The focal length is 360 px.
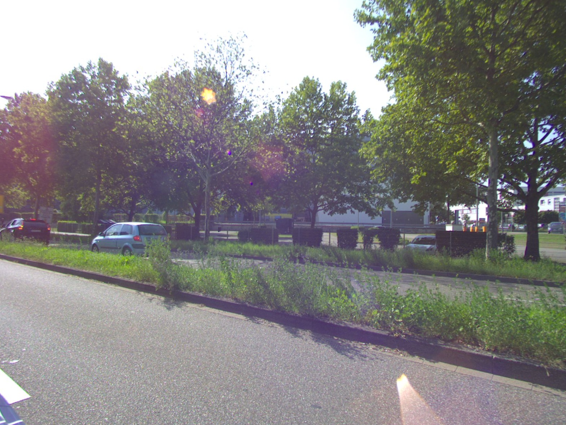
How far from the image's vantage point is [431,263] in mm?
11960

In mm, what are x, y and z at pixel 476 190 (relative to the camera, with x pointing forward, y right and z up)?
(76333, 40337, 4523)

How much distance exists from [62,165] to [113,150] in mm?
3680

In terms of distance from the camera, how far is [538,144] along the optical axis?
18.1 meters

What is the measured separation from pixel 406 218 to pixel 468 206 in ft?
41.6

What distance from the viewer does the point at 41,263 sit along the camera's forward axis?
35.0ft

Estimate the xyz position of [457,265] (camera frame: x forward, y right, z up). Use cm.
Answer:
(1196, 572, -167)

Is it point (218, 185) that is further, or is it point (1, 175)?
point (1, 175)

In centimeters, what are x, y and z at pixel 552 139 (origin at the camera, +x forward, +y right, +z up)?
(1845, 1349, 356)

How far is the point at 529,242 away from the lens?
19622 mm

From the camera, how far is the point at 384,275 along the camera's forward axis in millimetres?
11229

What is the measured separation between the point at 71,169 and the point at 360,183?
21.4m

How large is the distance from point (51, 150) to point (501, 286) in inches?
1170

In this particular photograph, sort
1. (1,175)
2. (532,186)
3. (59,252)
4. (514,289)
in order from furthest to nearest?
(1,175) > (532,186) > (59,252) > (514,289)

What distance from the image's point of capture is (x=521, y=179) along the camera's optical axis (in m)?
18.7

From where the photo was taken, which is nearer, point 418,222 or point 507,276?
point 507,276

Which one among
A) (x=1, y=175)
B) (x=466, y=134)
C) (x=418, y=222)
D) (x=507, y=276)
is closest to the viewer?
(x=507, y=276)

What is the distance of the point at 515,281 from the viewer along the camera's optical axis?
1008 centimetres

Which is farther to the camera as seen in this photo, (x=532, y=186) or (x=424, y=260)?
(x=532, y=186)

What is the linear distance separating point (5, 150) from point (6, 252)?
1155 inches

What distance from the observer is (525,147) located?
17.8m

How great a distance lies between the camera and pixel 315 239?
25.2 metres

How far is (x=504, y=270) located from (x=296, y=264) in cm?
713
